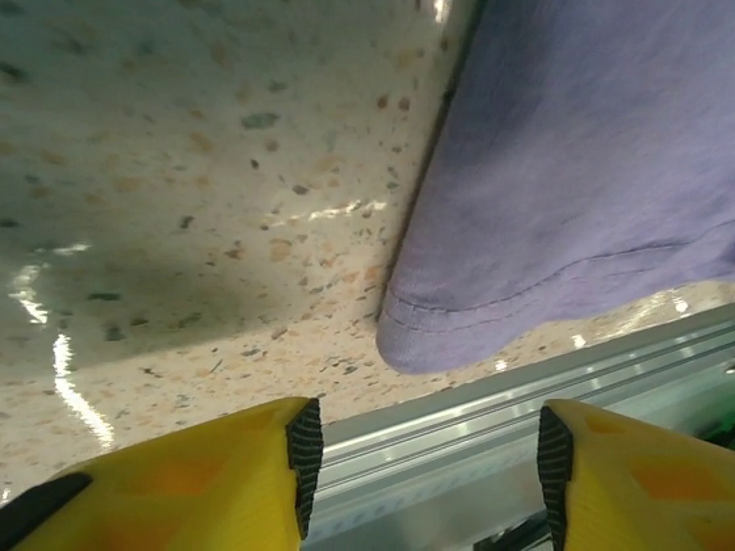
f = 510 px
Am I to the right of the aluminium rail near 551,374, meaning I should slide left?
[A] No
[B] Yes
[A] No
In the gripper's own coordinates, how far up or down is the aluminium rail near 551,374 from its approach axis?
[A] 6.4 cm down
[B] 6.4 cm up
[A] 6.4 cm down
